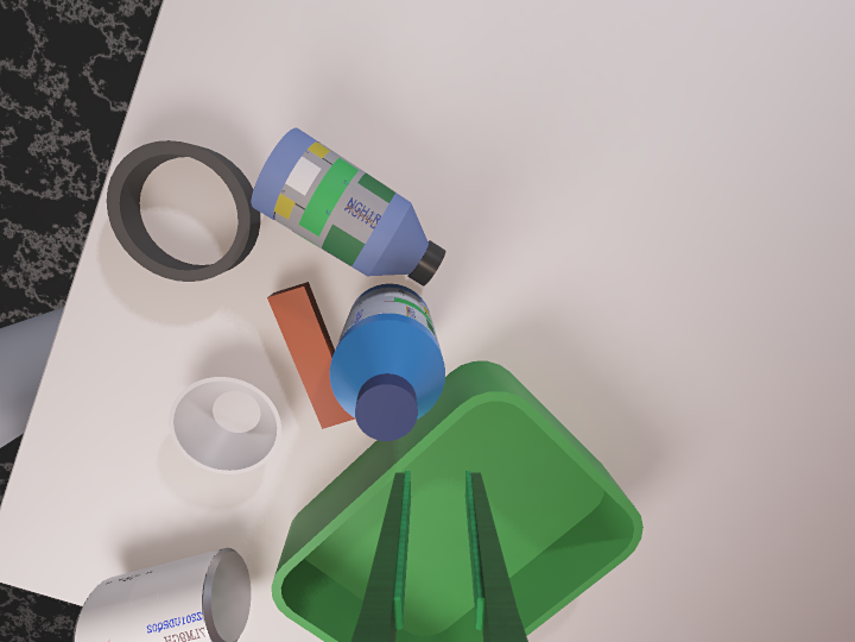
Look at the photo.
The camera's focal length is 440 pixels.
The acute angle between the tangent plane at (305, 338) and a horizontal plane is 0°.
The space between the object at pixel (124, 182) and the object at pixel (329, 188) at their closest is 0.6 centimetres.
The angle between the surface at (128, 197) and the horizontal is 90°.
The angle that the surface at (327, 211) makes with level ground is 5°.
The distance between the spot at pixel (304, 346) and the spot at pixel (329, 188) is 12.5 centimetres.
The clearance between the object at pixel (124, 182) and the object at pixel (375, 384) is 8.4 centimetres.
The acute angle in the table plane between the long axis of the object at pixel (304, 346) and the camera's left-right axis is 73°.
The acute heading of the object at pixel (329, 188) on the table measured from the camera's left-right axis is 33°.
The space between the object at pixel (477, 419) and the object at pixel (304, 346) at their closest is 3.3 centimetres.
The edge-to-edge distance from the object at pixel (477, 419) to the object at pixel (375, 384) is 3.2 centimetres.
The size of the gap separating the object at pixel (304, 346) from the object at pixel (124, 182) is 3.2 centimetres.
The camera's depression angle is 73°.
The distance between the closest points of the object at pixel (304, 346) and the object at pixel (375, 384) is 1.6 centimetres.
